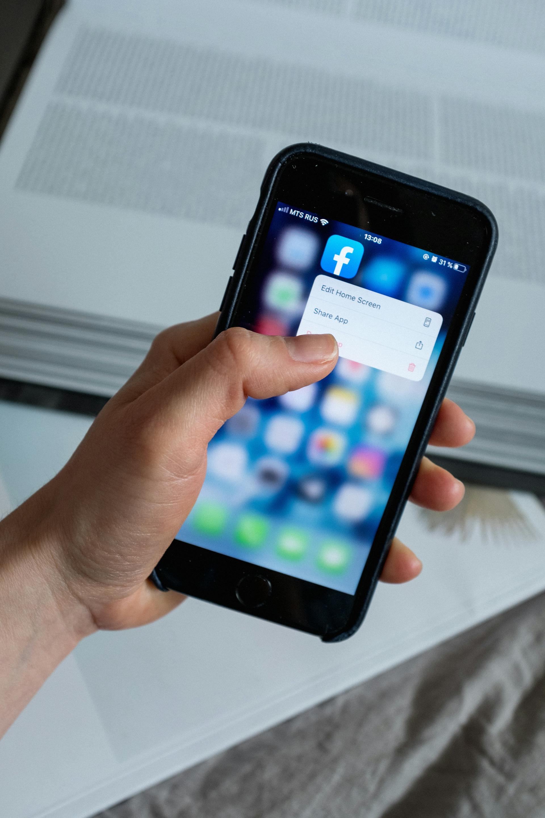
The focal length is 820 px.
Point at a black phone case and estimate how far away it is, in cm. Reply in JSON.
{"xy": [424, 437], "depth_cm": 24.4}
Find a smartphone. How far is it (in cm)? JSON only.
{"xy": [348, 422], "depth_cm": 24.5}
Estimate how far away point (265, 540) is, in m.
0.247
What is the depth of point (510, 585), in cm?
28.8
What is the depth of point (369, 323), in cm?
23.6
